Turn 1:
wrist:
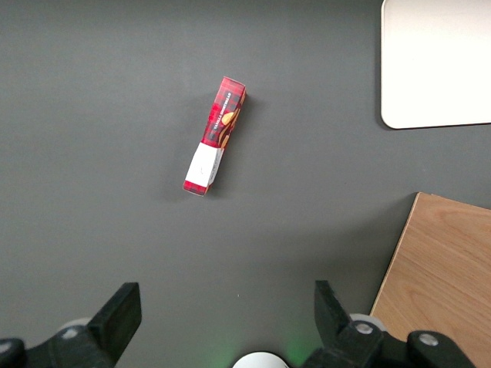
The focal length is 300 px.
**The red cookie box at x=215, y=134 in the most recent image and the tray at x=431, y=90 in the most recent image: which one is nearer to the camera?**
red cookie box

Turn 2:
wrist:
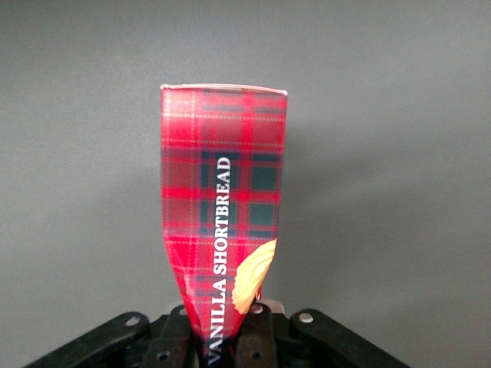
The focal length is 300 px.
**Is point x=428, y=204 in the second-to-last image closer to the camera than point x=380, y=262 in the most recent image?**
No.

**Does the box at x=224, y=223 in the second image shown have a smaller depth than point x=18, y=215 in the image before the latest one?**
Yes.

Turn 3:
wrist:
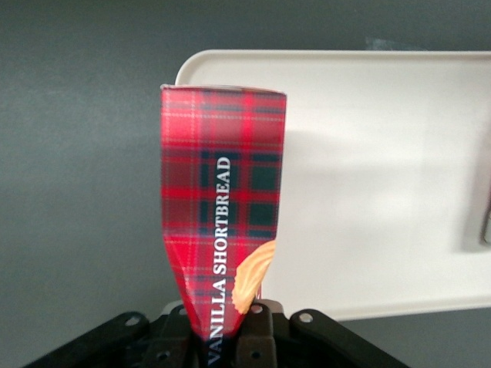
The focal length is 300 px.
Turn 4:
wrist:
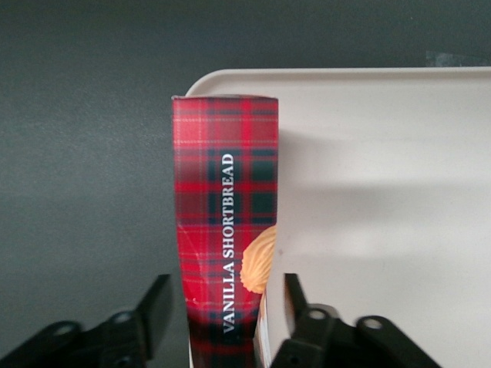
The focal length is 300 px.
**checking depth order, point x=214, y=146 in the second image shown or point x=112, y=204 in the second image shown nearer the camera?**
point x=214, y=146 in the second image shown

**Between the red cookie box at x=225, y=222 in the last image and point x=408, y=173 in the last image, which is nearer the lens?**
red cookie box at x=225, y=222 in the last image

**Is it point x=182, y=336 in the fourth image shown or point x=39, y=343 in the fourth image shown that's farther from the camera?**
point x=182, y=336 in the fourth image shown

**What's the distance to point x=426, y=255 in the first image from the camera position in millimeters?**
555

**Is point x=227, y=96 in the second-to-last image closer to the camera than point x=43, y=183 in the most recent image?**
Yes.

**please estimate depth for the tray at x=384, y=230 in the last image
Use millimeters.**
224

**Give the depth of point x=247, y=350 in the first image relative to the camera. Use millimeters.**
691

